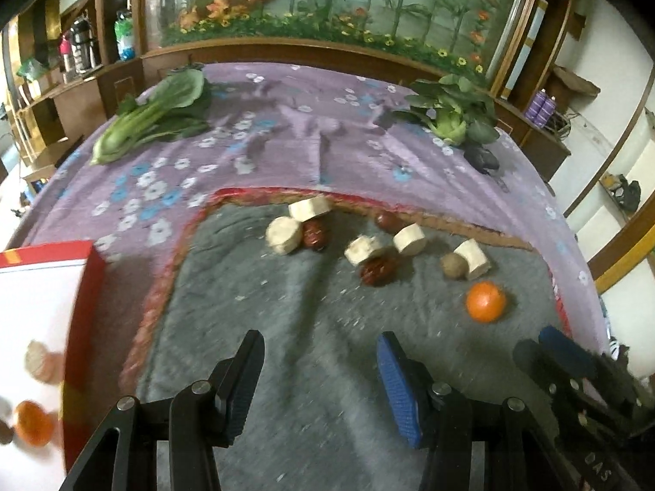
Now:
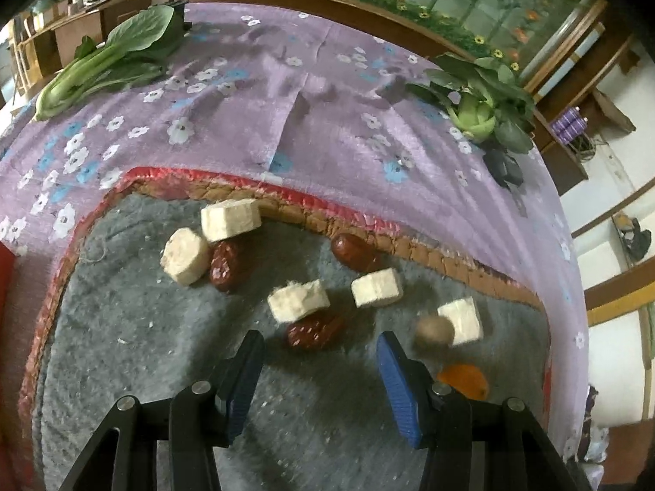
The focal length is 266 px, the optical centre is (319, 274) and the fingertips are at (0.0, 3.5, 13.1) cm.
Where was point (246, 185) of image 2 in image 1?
[310, 192]
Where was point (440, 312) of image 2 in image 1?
[456, 251]
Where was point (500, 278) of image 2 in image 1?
[495, 233]
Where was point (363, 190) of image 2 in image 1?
[382, 190]
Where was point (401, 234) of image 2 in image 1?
[416, 211]
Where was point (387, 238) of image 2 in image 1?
[407, 215]
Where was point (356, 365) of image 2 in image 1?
[409, 294]
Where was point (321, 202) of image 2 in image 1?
[360, 198]
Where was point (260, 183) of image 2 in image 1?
[317, 191]
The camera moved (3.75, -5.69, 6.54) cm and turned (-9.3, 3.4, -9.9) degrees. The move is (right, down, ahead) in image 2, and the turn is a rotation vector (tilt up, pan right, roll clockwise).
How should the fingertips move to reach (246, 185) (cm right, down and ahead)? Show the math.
Same point in image 1: (310, 192)
Lens distortion: small
Corrected for the turn = (310, 192) rotated by (9.3, -3.4, 9.9) degrees = (312, 140)
Disparity in x = 312 - 246 = 66 px
Pixels from centre = 312 - 319 = -7 px
Depth = (focal length * move right - pixels from centre * move ahead) / disparity = (266 * 3.75 - (-7) * 6.54) / 66 = (997.5 - (-45.78)) / 66 = 1043.28 / 66 = 15.8 cm
Right of the camera ≈ -4.6 cm
Down from the camera ≈ -5.7 cm
From the fingertips = (right, down, depth) - fingertips = (-4.6, -5.7, 15.8) - (0.0, 3.5, 13.1) = (-4.6, -9.2, 2.7) cm
Would the fingertips close on that exact spot? no
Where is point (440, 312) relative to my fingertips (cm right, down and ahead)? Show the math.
Same point in image 1: (456, 251)
Lens distortion: large, but it has little effect on this depth
Corrected for the turn = (456, 251) rotated by (9.3, -3.4, 9.9) degrees = (445, 231)
Disparity in y = 231 - 312 = -81 px
Pixels from centre = 231 - 274 = -43 px
Depth = (focal length * move down - pixels from centre * move ahead) / disparity = (266 * (-5.69) - (-43) * 6.54) / (-81) = (-1513.54 - (-281.22)) / (-81) = -1232.32 / (-81) = 15.2 cm
Right of the camera ≈ 7.5 cm
Down from the camera ≈ 2.3 cm
From the fingertips = (right, down, depth) - fingertips = (7.5, 2.3, 15.2) - (0.0, 3.5, 13.1) = (7.5, -1.2, 2.1) cm
Would the fingertips close on that exact spot? no
